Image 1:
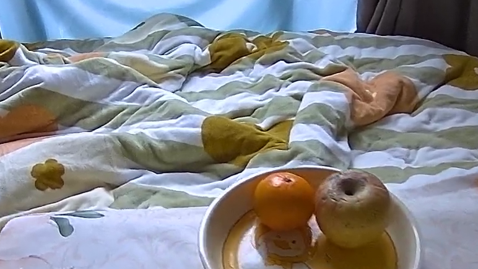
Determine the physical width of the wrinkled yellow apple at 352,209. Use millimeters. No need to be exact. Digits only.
67

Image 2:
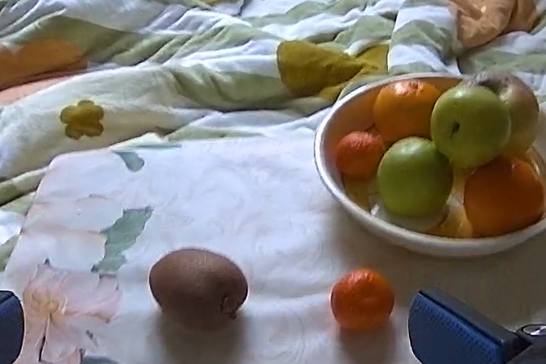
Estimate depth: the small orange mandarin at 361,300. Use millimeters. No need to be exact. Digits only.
327

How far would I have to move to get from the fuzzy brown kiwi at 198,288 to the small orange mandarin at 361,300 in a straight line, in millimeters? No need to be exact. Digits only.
93

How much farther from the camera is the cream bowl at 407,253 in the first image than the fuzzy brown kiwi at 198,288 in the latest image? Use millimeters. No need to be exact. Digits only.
56

